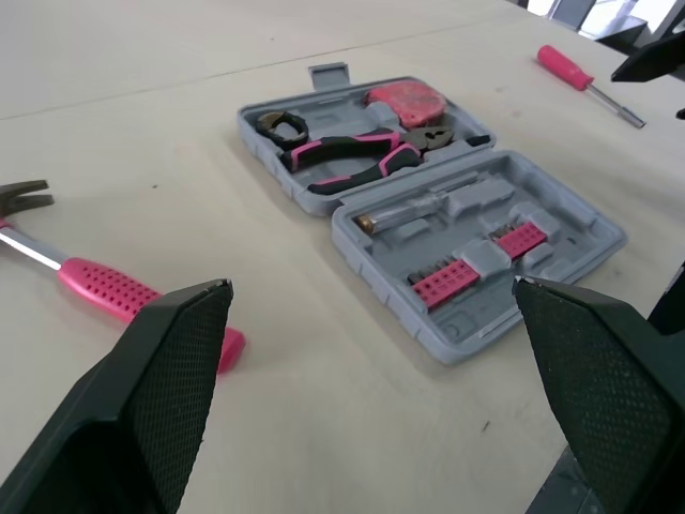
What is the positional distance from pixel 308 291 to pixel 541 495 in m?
0.152

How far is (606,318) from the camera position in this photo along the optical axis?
71mm

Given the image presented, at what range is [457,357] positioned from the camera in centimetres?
21.2

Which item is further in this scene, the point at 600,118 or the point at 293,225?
the point at 600,118

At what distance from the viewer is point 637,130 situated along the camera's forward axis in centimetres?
48.9

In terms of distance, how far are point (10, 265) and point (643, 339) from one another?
0.275m

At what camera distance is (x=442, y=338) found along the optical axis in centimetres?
21.2

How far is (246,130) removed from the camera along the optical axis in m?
0.306

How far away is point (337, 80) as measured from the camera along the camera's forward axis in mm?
372

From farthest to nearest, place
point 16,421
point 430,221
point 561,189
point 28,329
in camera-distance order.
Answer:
point 561,189 > point 430,221 > point 28,329 > point 16,421

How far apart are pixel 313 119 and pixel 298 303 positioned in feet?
0.590

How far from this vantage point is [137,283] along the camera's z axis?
0.698 ft

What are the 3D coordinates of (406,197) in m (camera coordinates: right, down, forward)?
(0.043, -0.043, 0.292)

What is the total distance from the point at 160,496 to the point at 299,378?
0.143 meters

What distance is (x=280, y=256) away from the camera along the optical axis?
256 mm

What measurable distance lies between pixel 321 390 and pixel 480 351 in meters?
0.093

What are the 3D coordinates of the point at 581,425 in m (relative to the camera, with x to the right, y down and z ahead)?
(0.044, 0.031, 0.077)

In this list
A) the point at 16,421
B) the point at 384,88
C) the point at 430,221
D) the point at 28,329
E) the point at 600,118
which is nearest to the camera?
the point at 16,421

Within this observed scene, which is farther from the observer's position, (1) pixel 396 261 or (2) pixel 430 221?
(2) pixel 430 221

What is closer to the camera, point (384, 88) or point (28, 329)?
point (28, 329)

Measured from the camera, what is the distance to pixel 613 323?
0.070 m

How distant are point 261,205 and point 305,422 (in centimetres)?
14.9

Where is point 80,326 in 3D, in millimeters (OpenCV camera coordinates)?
(-131, 33, 205)
